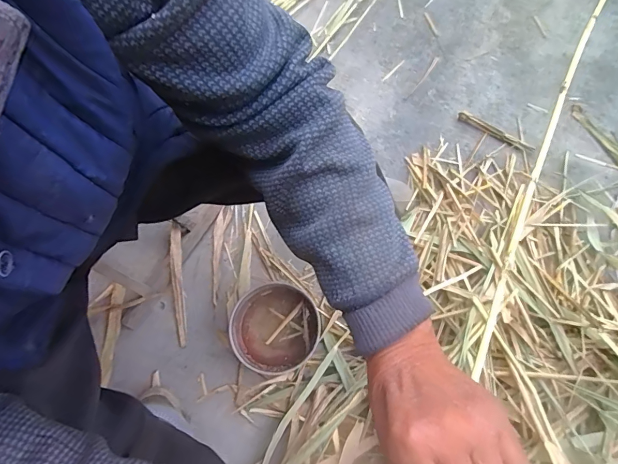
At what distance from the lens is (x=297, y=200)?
0.317 meters

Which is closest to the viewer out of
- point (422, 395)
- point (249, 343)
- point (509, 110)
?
point (422, 395)

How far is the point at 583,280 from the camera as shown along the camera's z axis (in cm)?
72.4

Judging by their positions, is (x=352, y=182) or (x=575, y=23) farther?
(x=575, y=23)

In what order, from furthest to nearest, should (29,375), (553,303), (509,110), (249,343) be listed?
(509,110), (249,343), (553,303), (29,375)

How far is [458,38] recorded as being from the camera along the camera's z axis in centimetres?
97.4

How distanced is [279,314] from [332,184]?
1.721ft

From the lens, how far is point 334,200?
31.0cm

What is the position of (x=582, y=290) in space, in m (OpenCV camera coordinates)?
(0.500, 0.106, 0.713)

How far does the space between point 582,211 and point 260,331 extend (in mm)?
691

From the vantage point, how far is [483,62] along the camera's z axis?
953mm

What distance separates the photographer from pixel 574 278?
2.394 ft

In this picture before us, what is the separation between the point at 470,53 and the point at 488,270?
56.8 cm

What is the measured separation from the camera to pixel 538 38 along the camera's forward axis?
958 millimetres

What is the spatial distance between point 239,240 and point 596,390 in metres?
0.685

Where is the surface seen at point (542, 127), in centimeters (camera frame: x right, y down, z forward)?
(52.3, -23.5, 87.9)

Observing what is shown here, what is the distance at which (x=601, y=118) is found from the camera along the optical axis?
891mm

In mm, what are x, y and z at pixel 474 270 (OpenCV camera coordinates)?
(306, 71, 732)

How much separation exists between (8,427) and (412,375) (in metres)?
0.276

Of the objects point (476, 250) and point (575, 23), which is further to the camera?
point (575, 23)

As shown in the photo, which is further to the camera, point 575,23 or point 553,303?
point 575,23

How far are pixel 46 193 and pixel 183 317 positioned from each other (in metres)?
0.632

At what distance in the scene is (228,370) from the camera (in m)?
0.796
